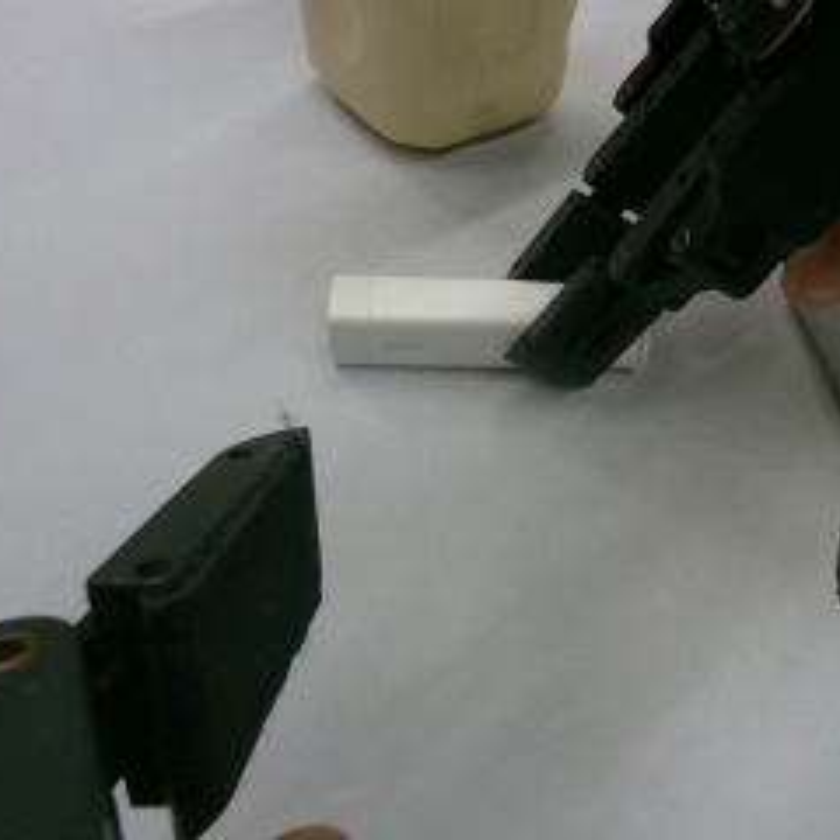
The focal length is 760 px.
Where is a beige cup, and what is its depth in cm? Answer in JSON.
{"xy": [446, 68], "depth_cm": 25.5}
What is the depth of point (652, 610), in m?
0.183
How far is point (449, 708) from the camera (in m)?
0.164
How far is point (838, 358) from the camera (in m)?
0.230
